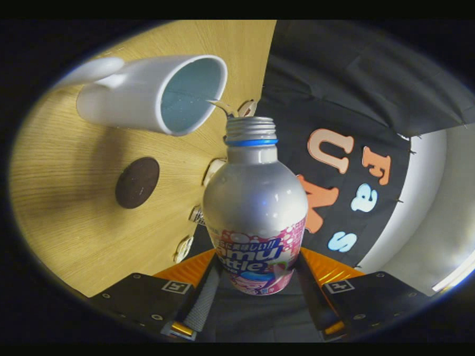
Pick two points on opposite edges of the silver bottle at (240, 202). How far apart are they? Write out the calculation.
Real size: about 6.2 cm
Edges: (202, 196), (305, 214)
Size in the image = sqrt((305 - 202)^2 + (214 - 196)^2) = 105 px
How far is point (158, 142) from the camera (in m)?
0.23
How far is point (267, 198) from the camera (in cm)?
8.7
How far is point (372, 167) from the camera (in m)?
0.79
